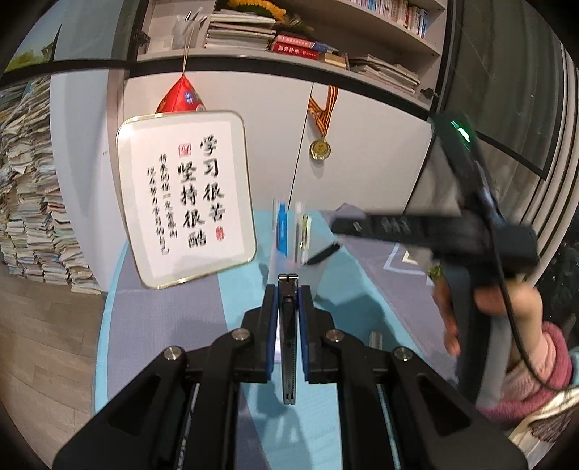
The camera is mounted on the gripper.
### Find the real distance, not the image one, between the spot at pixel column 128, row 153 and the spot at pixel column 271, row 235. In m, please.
0.295

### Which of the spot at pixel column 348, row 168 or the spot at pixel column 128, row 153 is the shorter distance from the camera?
spot at pixel column 128, row 153

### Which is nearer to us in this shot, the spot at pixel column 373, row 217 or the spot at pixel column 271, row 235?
spot at pixel column 373, row 217

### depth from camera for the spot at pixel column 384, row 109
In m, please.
0.598

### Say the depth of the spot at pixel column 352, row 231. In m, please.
0.192

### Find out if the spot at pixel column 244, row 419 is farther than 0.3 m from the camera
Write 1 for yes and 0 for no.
0

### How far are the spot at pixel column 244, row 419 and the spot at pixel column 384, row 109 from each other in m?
0.828

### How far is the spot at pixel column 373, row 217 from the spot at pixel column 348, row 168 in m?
0.628

